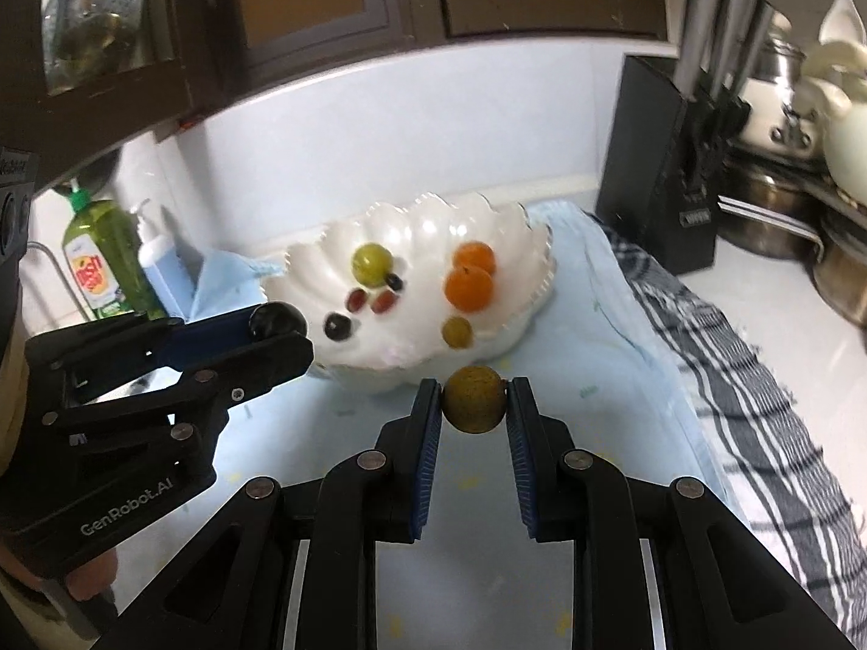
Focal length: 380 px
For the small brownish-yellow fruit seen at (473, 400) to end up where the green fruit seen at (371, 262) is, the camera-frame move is 11.0 cm left, 6.2 cm up and 28.0 cm forward.
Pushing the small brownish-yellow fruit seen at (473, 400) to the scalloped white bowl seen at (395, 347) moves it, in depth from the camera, farther
